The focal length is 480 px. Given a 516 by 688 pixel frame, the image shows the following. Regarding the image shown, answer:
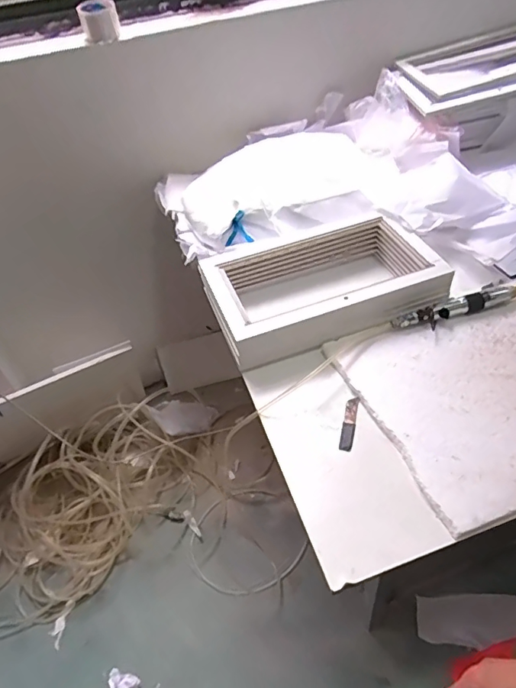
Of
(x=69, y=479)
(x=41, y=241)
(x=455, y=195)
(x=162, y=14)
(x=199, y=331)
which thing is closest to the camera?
(x=455, y=195)

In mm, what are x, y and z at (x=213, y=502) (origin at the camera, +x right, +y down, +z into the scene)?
(-152, 542, 1621)

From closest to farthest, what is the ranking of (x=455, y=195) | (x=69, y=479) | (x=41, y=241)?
(x=455, y=195), (x=69, y=479), (x=41, y=241)

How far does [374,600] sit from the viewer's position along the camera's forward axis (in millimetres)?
1307

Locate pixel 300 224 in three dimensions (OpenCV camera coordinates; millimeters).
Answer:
(96, -269, 1095)

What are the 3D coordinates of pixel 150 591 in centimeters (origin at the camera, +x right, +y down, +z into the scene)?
(-31.4, 72.6, 138.1)

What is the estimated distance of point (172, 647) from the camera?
129.1 cm

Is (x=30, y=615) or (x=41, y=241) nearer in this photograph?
(x=30, y=615)

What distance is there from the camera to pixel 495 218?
44.71 inches

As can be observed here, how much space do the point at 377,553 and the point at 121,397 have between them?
47.72 inches

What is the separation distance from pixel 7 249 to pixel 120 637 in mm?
1322

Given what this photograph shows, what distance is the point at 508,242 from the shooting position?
1.072m

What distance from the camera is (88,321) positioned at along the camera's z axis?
192.0cm

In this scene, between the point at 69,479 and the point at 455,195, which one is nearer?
the point at 455,195

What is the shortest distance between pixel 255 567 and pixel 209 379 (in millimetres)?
795

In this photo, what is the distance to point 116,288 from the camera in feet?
6.223

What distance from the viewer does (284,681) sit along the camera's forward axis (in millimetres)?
1203

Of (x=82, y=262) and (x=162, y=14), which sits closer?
(x=162, y=14)

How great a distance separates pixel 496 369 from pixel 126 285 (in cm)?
144.6

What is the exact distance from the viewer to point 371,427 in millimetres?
769

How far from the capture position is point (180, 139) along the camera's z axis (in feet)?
5.366

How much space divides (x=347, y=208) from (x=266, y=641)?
3.770 feet

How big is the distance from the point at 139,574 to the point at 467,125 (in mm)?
1692
